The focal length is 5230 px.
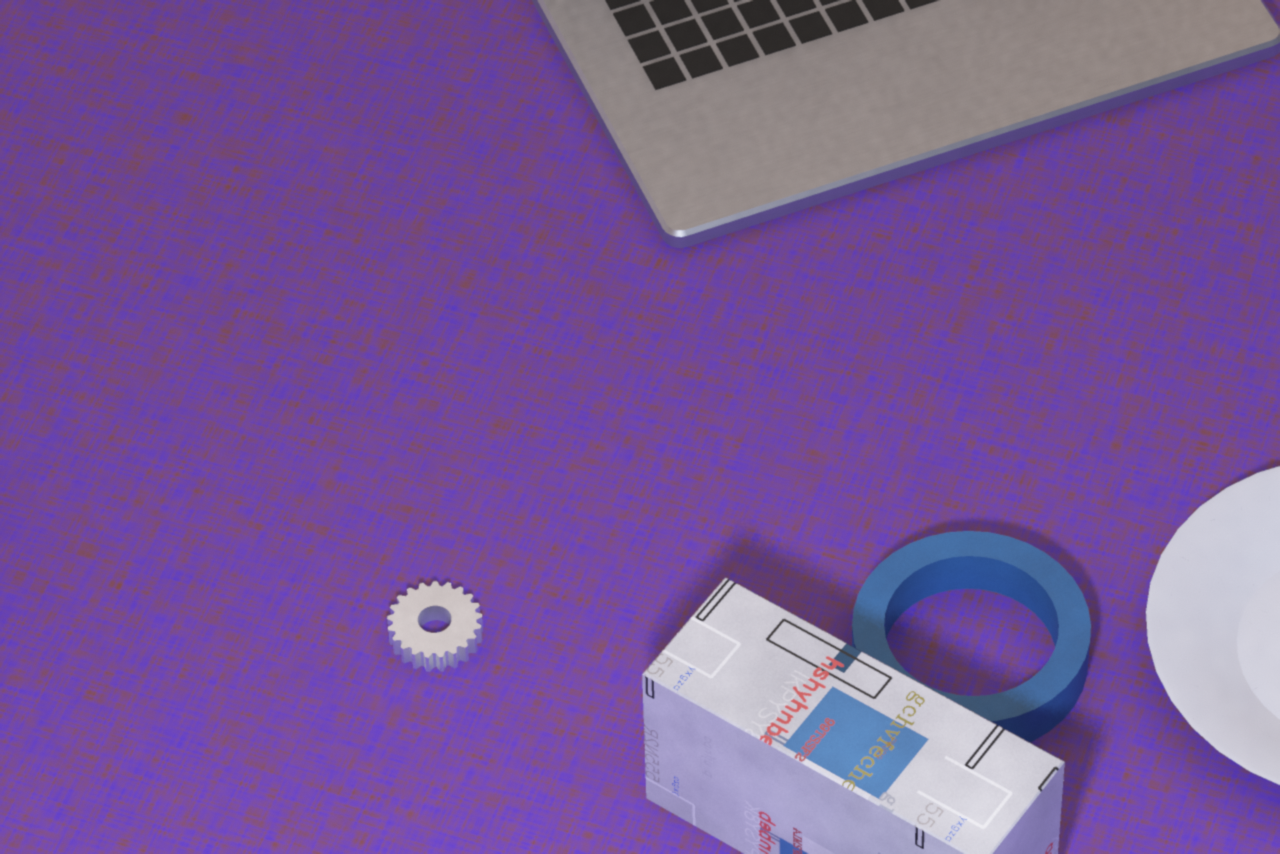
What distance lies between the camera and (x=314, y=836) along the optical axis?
2.242 metres

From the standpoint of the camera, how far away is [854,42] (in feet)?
8.235

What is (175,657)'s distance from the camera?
7.557 feet

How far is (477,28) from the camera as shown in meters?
2.537

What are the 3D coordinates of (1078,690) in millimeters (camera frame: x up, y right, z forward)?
(-115, 191, 2273)

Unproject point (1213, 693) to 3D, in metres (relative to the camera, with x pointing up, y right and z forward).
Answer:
(-0.115, 0.248, 2.265)

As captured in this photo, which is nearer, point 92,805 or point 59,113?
point 92,805

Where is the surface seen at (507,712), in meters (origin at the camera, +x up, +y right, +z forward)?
(-0.125, -0.058, 2.281)

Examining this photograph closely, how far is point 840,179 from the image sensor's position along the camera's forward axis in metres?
2.455

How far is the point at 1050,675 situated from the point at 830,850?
0.141 meters

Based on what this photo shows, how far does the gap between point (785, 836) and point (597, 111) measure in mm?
442

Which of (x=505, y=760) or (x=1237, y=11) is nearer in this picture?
(x=505, y=760)

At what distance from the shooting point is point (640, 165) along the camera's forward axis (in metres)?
2.463

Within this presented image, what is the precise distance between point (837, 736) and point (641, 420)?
273 mm

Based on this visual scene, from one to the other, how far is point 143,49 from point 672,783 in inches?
20.46

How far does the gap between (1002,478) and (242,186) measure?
39.6 cm

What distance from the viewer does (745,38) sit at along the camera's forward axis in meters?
2.512

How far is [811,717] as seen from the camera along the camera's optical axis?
2.163 metres

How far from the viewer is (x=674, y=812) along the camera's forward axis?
7.361ft

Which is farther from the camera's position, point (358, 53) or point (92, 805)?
point (358, 53)

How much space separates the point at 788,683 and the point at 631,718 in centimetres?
12.4
